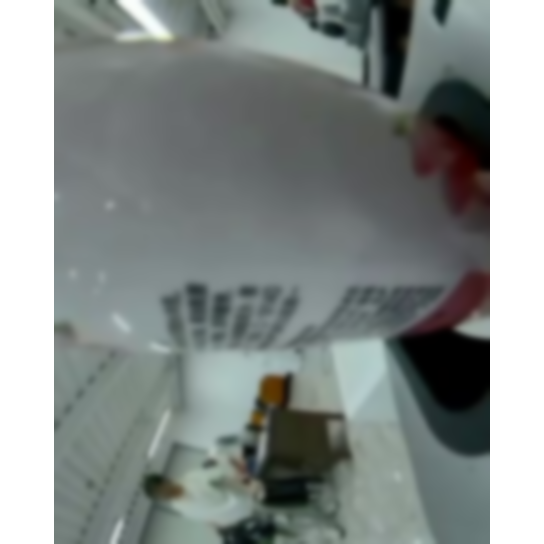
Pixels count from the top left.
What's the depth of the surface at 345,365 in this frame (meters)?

1.1

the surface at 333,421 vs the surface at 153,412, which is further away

surface at 153,412

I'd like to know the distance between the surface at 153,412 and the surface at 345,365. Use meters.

4.5

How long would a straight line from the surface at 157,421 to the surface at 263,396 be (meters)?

2.5

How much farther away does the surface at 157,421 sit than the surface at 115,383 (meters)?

1.3

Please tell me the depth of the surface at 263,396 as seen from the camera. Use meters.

4.5

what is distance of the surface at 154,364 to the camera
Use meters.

4.1

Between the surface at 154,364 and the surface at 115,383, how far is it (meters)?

1.4

